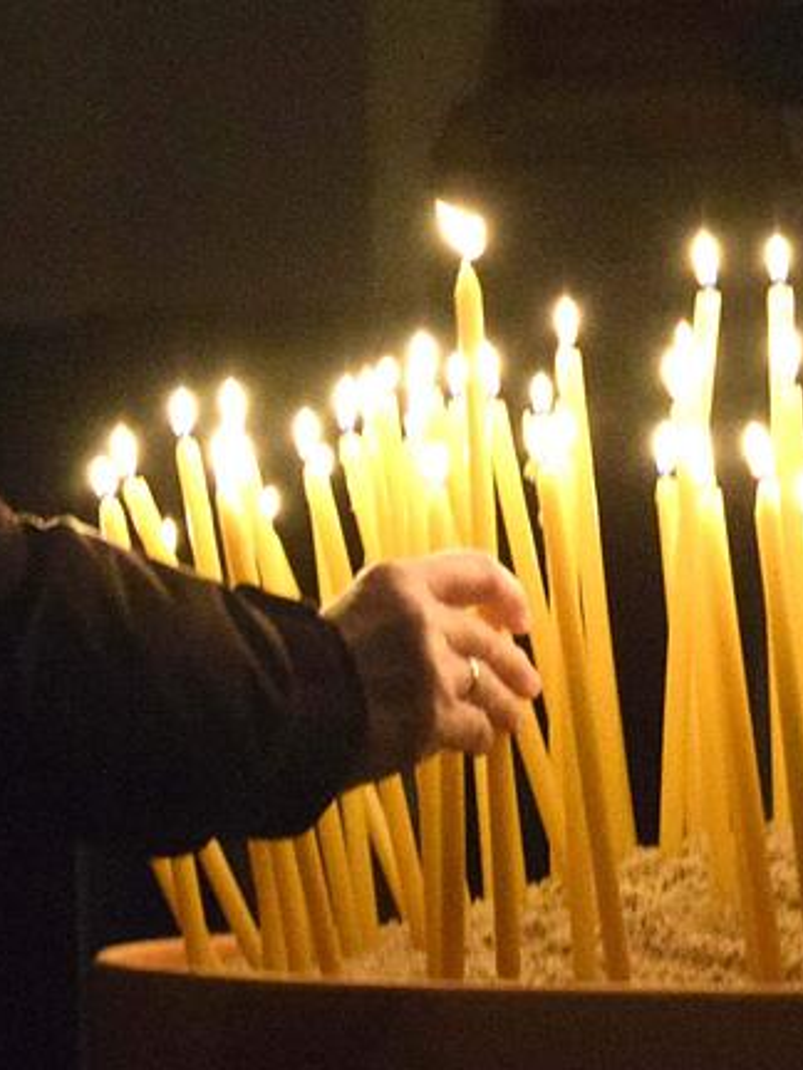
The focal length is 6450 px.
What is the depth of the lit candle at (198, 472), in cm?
234.2
